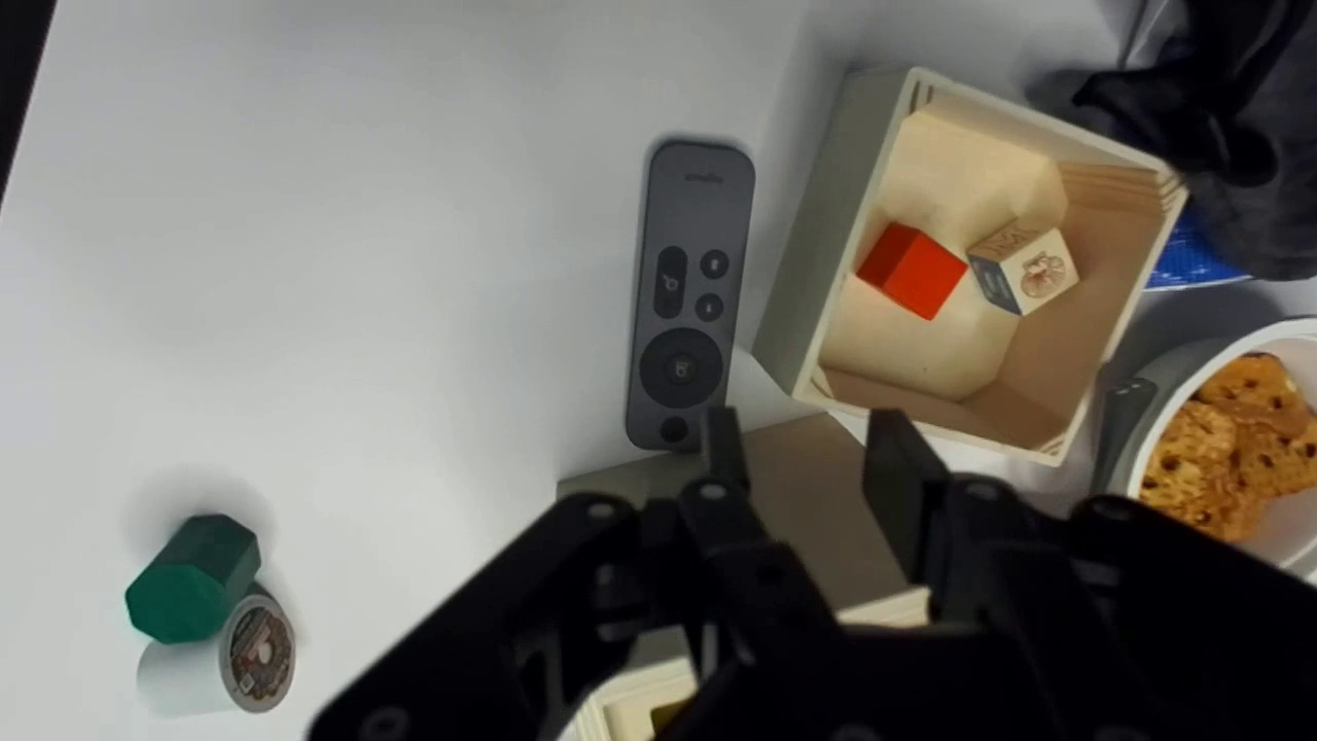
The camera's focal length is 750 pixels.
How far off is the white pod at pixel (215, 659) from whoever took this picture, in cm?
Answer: 31.0cm from the camera.
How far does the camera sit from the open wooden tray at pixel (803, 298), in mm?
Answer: Depth: 316mm.
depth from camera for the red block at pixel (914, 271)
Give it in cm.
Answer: The depth is 32.7cm.
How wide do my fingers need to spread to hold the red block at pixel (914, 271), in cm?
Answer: It measures about 3.9cm.
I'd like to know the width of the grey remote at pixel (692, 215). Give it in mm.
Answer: Probably around 48mm.
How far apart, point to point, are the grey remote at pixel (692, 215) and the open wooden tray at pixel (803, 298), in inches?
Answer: They're about 2.4in apart.
